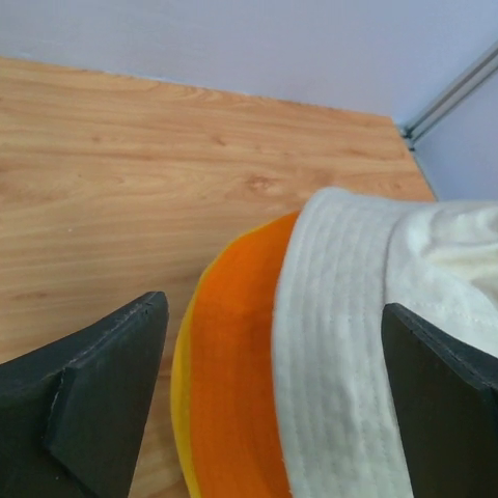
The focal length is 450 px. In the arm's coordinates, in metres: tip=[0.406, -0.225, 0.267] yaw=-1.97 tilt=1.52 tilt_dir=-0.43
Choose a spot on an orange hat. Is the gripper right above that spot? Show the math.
Orange hat: pixel (226, 430)
Going straight down, the gripper lands at: (109, 455)
Error right in the picture ≈ 0.030 m
Error up in the picture ≈ -0.011 m (as if seen from straight overhead; perspective puts the point's pixel above the landing spot)
Picture right, in the arm's axes = (cos(yaw), sin(yaw)) = (cos(-1.97), sin(-1.97)) = (-0.389, -0.921)
Picture up, in the arm's axes = (-sin(yaw), cos(yaw)) = (0.921, -0.389)
Move = error right · picture right + error up · picture up = 0.030 · (-0.389, -0.921) + (-0.011) · (0.921, -0.389) = (-0.022, -0.023) m
Goal = tip + move = (0.406, -0.225) + (-0.022, -0.023) = (0.384, -0.248) m
Length of the move = √((-0.022)² + (-0.023)²) = 0.032 m
Lined up (within 0.02 m)? 0.032 ≥ 0.02, so no
